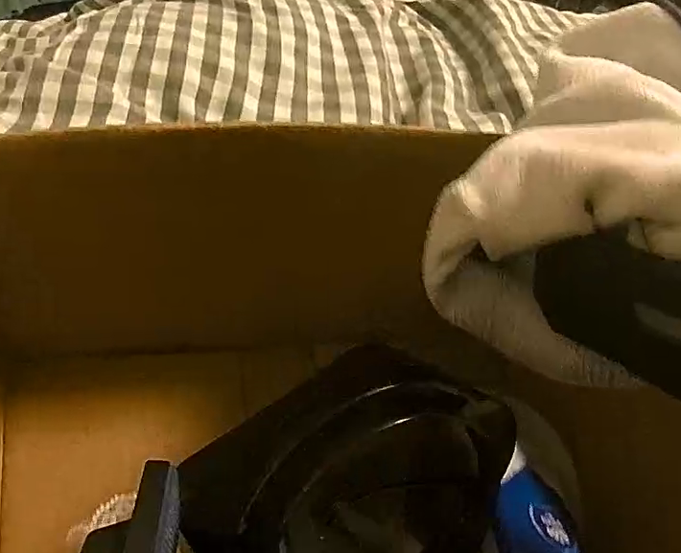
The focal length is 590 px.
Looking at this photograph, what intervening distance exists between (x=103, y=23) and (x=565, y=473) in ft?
1.087

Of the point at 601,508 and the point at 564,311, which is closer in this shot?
the point at 564,311

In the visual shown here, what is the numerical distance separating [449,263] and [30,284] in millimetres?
126

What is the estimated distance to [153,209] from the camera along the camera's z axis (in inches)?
5.95

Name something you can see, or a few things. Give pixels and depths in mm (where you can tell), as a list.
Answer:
- grey-and-white checked duvet (144,57): 295 mm
- black plastic dish (364,441)
- white knit glove (606,173): 86 mm

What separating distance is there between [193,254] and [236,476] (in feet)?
0.268

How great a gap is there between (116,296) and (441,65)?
0.294 m

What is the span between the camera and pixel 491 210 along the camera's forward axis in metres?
0.097

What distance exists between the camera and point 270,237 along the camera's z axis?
17.1cm

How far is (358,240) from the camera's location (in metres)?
0.181

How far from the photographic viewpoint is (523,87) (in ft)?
1.149

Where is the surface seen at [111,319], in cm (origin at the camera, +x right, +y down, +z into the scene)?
(-7.6, 1.4, 18.6)

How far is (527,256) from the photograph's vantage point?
101mm

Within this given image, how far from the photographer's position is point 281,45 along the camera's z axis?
342mm

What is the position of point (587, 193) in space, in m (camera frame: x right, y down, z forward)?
(0.040, -0.014, 0.088)

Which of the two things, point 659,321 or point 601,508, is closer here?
point 659,321

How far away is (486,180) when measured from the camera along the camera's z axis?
3.90 inches
